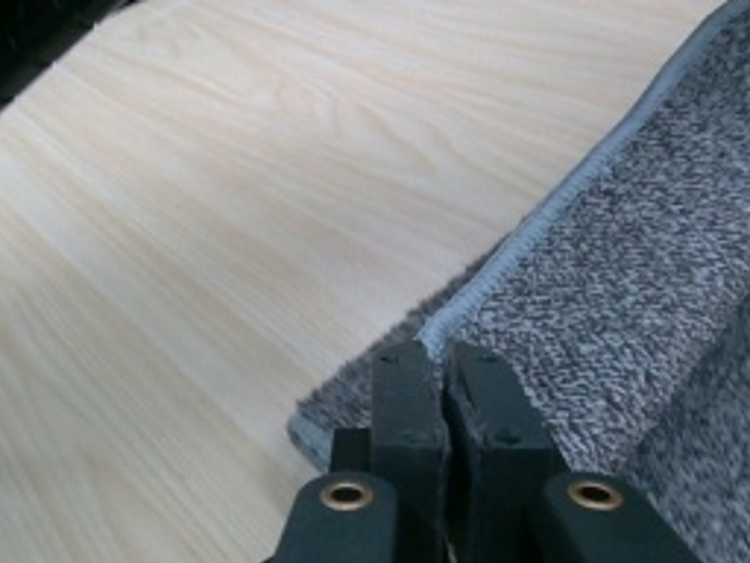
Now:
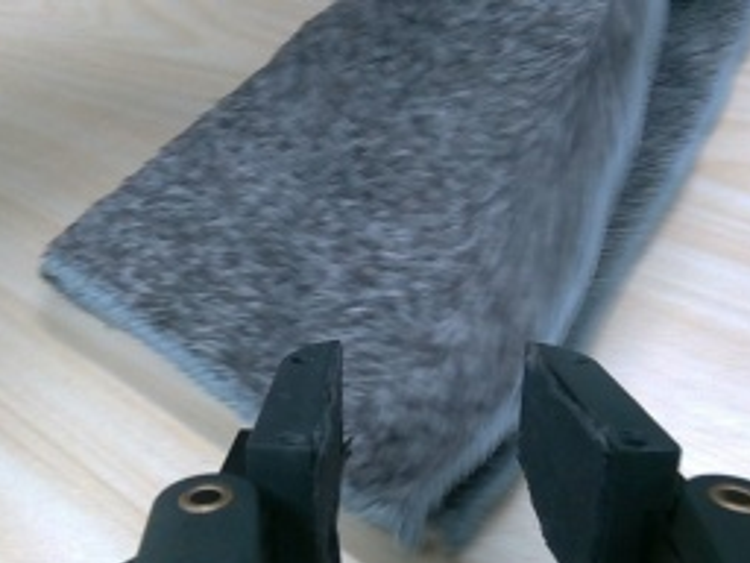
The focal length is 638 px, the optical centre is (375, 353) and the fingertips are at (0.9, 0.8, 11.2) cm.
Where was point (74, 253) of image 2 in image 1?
[314, 408]
